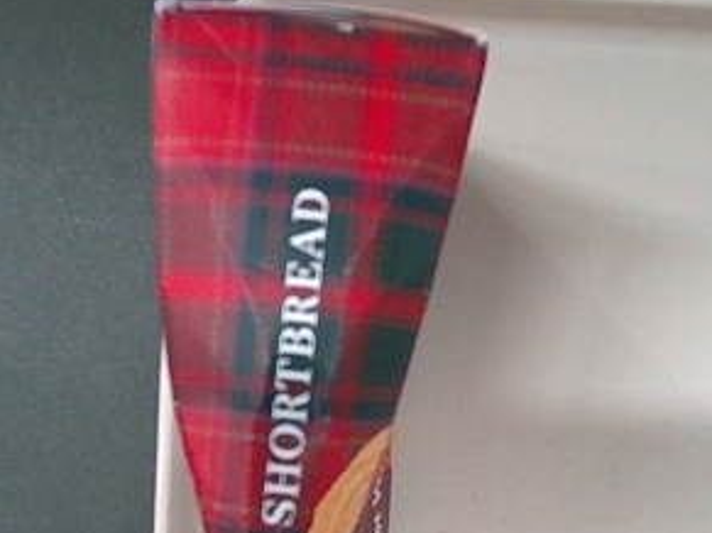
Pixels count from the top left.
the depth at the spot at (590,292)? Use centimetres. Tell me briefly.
From the viewpoint of this photo, the spot at (590,292) is 23.0cm away.
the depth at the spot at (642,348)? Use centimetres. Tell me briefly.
From the viewpoint of this photo, the spot at (642,348) is 22.9cm away.
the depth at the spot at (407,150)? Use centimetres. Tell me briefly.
From the viewpoint of this photo, the spot at (407,150) is 11.9cm away.
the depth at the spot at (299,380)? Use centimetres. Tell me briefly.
From the viewpoint of this photo, the spot at (299,380) is 11.7cm away.
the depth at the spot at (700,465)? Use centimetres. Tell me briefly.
From the viewpoint of this photo, the spot at (700,465) is 22.7cm away.
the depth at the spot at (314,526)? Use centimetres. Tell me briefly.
From the viewpoint of this photo, the spot at (314,526) is 11.8cm away.
